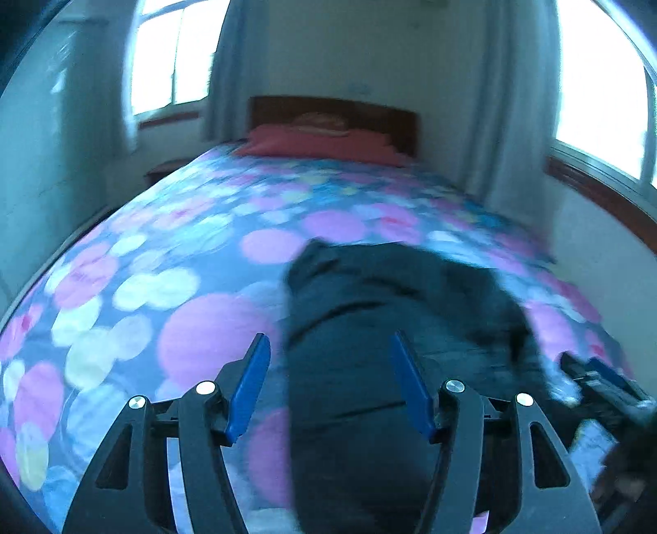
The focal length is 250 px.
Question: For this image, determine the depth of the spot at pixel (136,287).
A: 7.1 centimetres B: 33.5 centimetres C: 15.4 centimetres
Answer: B

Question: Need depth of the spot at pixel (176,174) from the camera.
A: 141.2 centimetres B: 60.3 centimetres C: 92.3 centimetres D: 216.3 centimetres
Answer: C

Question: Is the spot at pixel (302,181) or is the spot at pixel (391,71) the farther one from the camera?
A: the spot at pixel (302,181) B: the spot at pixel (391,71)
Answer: B

